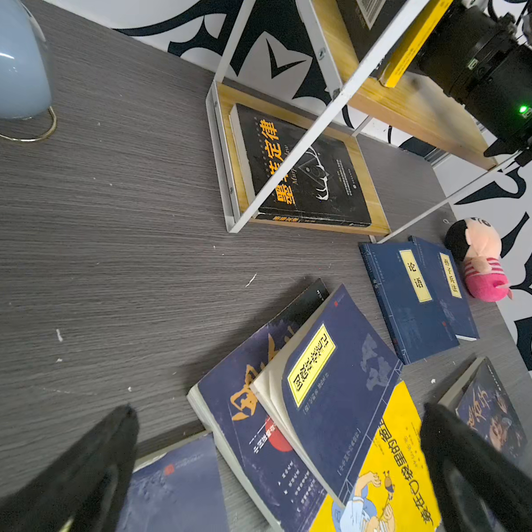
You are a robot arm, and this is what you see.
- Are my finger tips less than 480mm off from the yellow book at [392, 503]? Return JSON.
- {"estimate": true}
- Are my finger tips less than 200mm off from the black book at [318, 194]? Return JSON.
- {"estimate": false}
